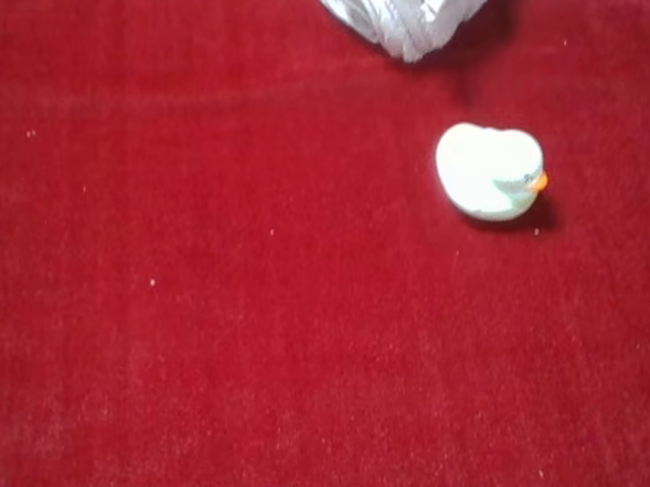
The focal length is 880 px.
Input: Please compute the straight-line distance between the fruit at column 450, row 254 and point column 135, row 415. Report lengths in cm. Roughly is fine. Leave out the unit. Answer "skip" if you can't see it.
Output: skip
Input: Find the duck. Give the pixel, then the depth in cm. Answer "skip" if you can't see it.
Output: column 491, row 173, 40 centimetres
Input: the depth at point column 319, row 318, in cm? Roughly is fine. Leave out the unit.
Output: 40
